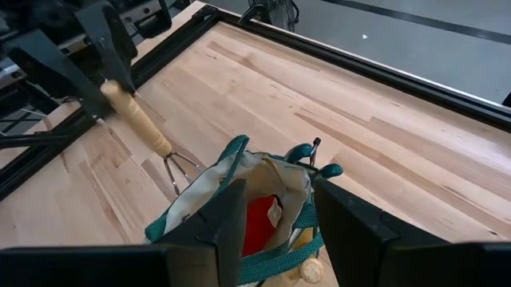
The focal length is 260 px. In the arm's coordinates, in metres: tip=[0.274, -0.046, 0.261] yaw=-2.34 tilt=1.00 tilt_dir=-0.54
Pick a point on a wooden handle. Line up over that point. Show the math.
Wooden handle: at (123, 103)
Where the gripper would land: (342, 273)
Offset right in the image ≈ -0.132 m
Offset up in the image ≈ 0.096 m
Image right, in the arm's axes = (cos(yaw), sin(yaw)) = (cos(-2.34), sin(-2.34)) = (-0.696, -0.718)
Image up, in the arm's axes = (-sin(yaw), cos(yaw)) = (0.718, -0.696)
Move = offset right · image right + offset up · image up = -0.132 · (-0.696, -0.718) + 0.096 · (0.718, -0.696) = (0.161, 0.028) m
Target = tip + move = (0.274, -0.046) + (0.161, 0.028) = (0.435, -0.018) m
Distance to move = √(0.161² + 0.028²) = 0.163 m
Lined up to begin with (within 0.02 m)? 0.163 ≥ 0.02, so no
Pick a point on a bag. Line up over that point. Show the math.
Bag: at (277, 178)
Where the gripper would land: (342, 273)
Offset right in the image ≈ -0.041 m
Offset up in the image ≈ 0.074 m
Image right, in the arm's axes = (cos(yaw), sin(yaw)) = (cos(-2.34), sin(-2.34)) = (-0.696, -0.718)
Image up, in the arm's axes = (-sin(yaw), cos(yaw)) = (0.718, -0.696)
Move = offset right · image right + offset up · image up = -0.041 · (-0.696, -0.718) + 0.074 · (0.718, -0.696) = (0.082, -0.022) m
Target = tip + move = (0.274, -0.046) + (0.082, -0.022) = (0.356, -0.068) m
Distance to move = √(0.082² + (-0.022)²) = 0.085 m
Lined up to begin with (within 0.02 m)? 0.085 ≥ 0.02, so no
